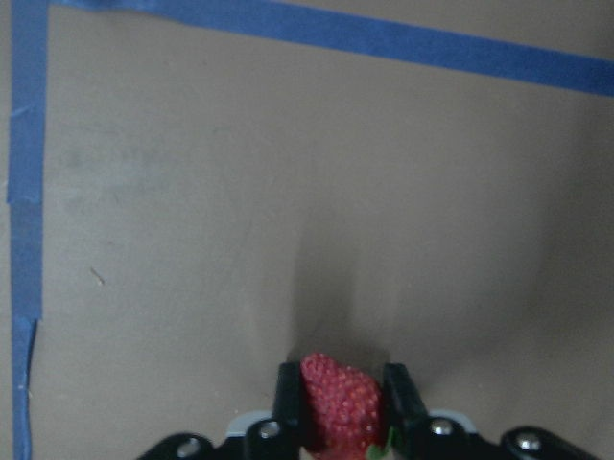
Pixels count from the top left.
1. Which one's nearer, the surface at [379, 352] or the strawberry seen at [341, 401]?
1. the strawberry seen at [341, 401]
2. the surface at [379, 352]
1
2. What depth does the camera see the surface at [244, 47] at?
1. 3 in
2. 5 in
2
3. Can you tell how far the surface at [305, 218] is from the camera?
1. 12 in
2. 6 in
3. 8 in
2
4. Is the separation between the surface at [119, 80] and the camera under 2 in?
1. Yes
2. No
2
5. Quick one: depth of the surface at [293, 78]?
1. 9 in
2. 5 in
2
